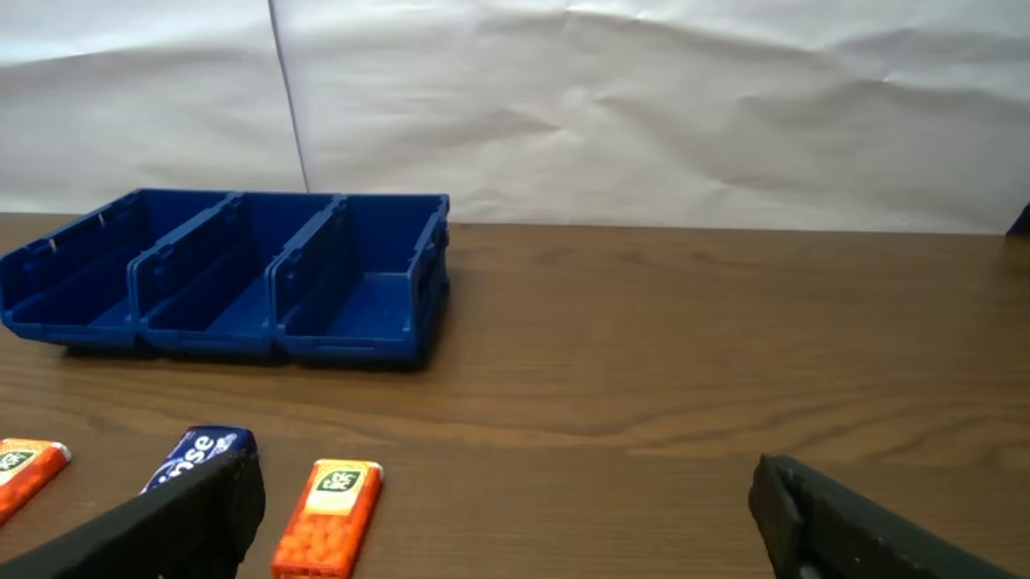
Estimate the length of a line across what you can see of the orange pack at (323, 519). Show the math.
True span ≈ 3.7 cm
Opposite edges: (295, 510), (364, 533)
Span in pixels = √((364 − 295)² + (533 − 510)²) = 73 px
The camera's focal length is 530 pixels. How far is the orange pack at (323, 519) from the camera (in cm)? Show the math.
Depth = focal length × true span / span in pixels = 530 × 3.7 / 73 = 26.9 cm
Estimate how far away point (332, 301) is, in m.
0.419
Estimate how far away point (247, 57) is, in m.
0.560
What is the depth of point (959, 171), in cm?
55.1
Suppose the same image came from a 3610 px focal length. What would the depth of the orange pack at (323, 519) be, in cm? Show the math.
Depth = focal length × true span / span in pixels = 3610 × 3.7 / 73 = 183.0 cm
